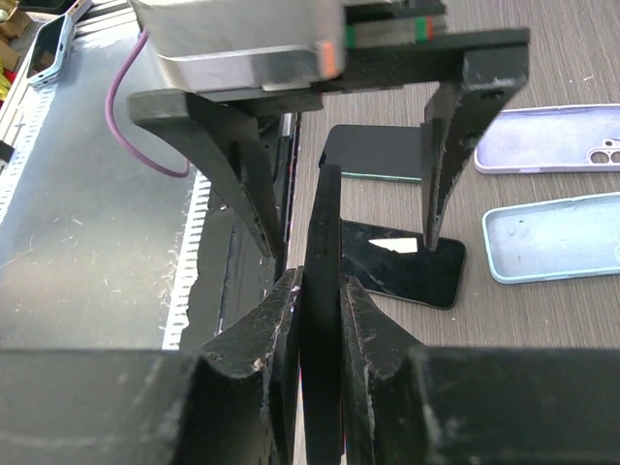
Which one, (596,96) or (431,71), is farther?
(596,96)

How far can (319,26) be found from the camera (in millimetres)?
92

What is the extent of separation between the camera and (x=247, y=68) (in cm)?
10.7

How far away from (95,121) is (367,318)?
2.346ft

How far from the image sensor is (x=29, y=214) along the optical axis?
2.094ft

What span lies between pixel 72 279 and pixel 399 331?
56.9cm

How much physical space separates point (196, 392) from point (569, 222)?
0.426 meters

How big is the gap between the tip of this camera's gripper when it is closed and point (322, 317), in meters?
0.030

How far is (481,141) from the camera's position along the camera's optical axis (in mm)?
445

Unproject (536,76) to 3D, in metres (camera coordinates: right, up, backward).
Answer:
(0.257, 0.177, -0.460)

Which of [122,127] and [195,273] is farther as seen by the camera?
[122,127]

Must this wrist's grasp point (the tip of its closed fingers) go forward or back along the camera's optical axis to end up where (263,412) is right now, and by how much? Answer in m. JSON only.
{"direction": "back", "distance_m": 0.092}

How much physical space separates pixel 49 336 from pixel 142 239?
0.161 metres

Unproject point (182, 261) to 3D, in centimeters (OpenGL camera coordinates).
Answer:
(-15.2, -3.4, -50.9)

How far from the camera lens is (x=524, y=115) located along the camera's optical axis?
44.2cm

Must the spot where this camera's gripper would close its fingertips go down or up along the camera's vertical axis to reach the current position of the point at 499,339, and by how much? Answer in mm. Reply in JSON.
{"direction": "down", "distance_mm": 77}

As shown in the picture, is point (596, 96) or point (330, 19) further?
point (596, 96)

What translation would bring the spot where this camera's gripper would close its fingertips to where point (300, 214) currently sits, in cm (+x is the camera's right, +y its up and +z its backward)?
(-1.4, 3.8, -33.5)

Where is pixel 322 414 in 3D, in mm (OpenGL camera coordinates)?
(4, -51, -118)

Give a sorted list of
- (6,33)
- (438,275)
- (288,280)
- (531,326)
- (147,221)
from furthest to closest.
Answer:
(6,33)
(147,221)
(438,275)
(531,326)
(288,280)

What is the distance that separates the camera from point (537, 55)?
471 millimetres

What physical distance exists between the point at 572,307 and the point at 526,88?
25.1 centimetres

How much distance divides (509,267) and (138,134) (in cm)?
54.2

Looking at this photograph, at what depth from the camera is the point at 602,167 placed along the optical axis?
38.7 centimetres

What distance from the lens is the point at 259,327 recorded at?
93mm

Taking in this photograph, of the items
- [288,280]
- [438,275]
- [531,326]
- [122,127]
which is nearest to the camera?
[288,280]

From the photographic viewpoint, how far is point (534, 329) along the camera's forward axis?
355 millimetres
